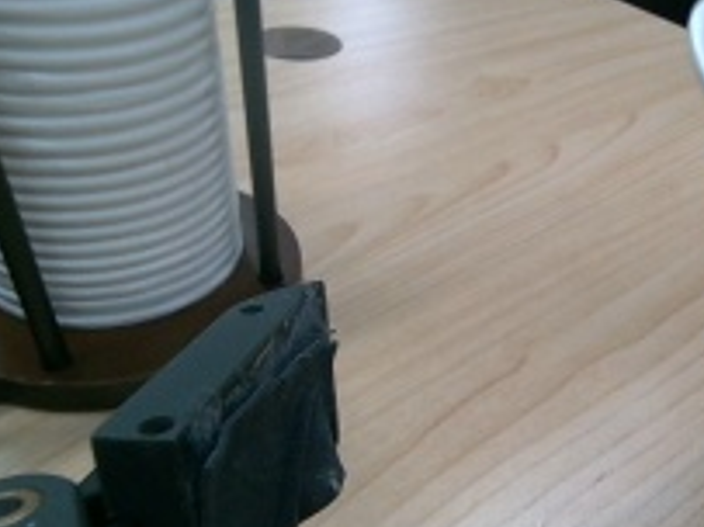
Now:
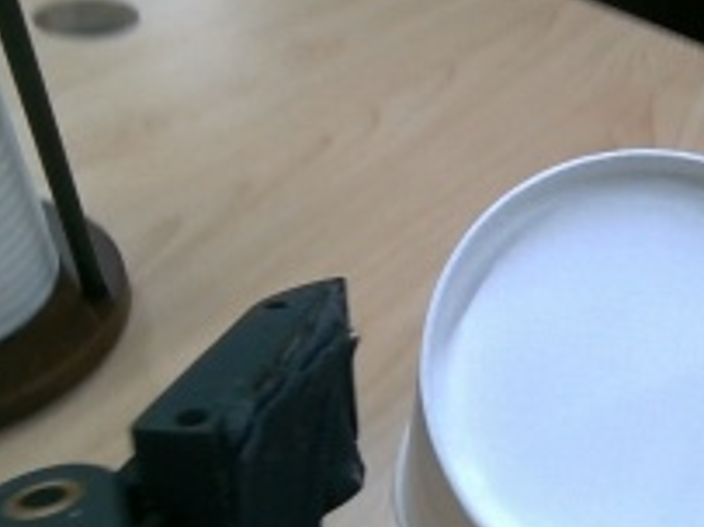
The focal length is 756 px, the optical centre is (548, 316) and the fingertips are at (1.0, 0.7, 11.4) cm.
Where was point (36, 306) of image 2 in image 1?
[215, 283]
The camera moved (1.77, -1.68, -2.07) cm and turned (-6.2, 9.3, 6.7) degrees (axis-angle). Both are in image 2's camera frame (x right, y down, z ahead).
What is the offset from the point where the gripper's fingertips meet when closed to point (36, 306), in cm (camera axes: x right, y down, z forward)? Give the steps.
In image 1: (215, 283)
Lens distortion: small
With the camera's turn undone = (215, 283) rotated by (6.2, -9.3, -6.7) degrees = (45, 244)
Disparity in y = 244 - 306 = -62 px
Pixels from centre = 244 - 316 = -72 px
Depth = (focal length * move down - pixels from centre * move ahead) / disparity = (756 * (-1.68) - (-72) * (-2.07)) / (-62) = (-1270.08 - 149.04) / (-62) = -1419.12 / (-62) = 22.9 cm
Right of the camera ≈ -15.7 cm
Down from the camera ≈ -0.3 cm
From the fingertips = (right, down, depth) - fingertips = (-15.7, -0.3, 22.9) - (1.0, 0.7, 11.4) = (-16.7, -1.0, 11.5) cm
Between the fingers? no
